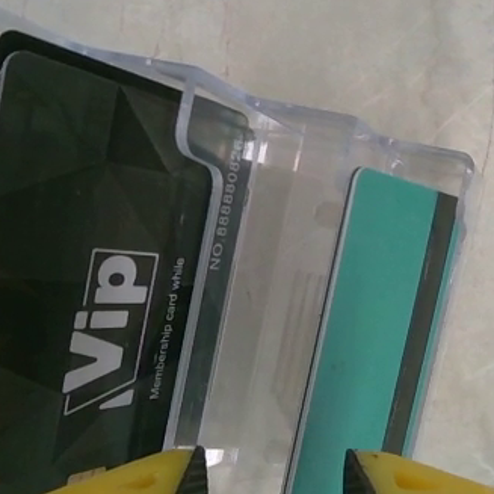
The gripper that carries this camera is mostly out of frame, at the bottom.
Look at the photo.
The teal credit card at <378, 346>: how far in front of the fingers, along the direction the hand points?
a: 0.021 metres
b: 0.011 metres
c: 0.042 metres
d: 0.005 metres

c

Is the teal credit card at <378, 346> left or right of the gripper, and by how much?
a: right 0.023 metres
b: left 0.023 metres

a

